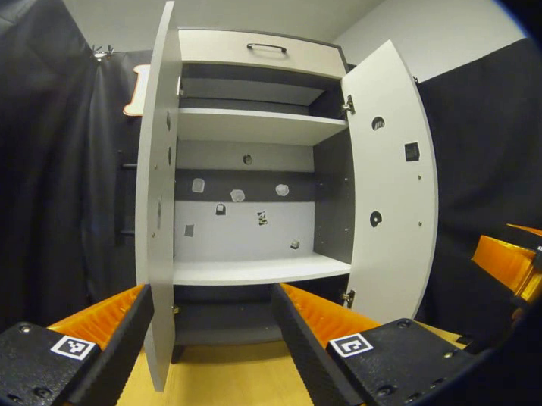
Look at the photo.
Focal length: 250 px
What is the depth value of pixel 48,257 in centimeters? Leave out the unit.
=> 54.6
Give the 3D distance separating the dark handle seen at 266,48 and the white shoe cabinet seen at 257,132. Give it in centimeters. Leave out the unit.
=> 28.9
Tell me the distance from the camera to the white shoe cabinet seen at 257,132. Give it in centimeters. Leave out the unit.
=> 70.0
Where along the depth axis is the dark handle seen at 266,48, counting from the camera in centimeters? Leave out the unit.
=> 55.3
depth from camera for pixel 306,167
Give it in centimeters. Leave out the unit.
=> 89.0
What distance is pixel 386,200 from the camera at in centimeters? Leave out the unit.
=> 54.3
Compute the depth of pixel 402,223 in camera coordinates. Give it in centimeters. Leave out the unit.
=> 49.9
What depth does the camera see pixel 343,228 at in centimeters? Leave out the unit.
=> 69.5
